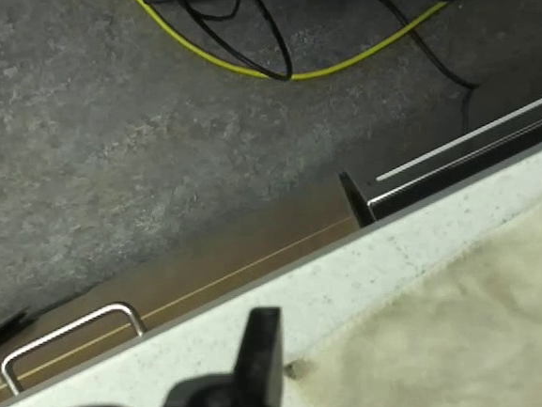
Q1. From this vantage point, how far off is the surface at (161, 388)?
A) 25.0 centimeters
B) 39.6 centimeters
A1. B) 39.6 centimeters

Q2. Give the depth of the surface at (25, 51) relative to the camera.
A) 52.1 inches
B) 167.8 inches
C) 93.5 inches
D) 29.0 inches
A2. A) 52.1 inches

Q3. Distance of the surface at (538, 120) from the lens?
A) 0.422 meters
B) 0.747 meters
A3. A) 0.422 meters

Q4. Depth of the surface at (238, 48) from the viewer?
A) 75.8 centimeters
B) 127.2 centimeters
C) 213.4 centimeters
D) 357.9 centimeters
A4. B) 127.2 centimeters

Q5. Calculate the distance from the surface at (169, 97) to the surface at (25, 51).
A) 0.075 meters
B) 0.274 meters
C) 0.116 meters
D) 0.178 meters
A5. B) 0.274 meters

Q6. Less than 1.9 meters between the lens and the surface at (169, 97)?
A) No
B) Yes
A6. B) Yes

